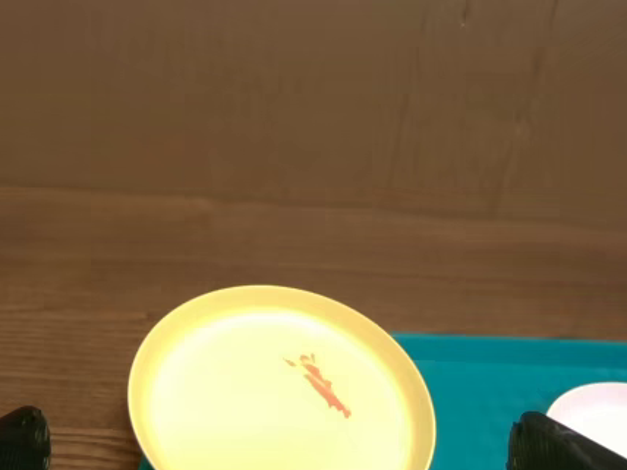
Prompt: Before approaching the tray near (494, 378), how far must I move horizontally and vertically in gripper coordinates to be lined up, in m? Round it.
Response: right by 0.16 meters, down by 0.16 meters

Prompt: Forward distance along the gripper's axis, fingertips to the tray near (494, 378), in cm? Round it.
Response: 21 centimeters

